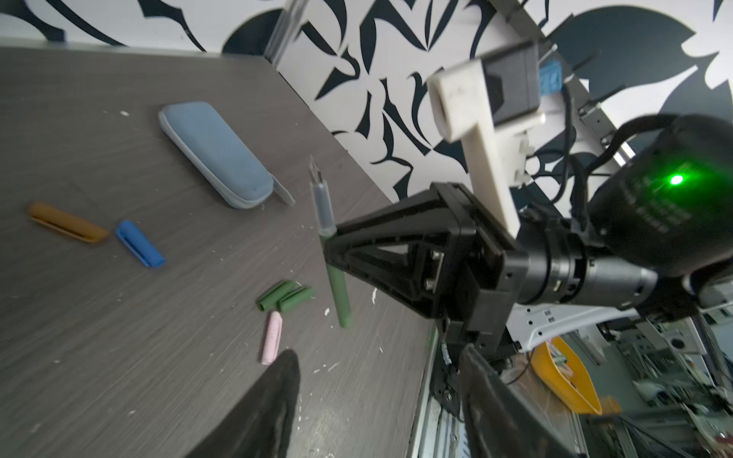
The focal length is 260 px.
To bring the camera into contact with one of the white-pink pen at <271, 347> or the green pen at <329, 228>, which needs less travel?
The green pen
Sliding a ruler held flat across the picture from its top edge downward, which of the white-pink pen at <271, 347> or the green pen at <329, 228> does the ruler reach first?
The green pen
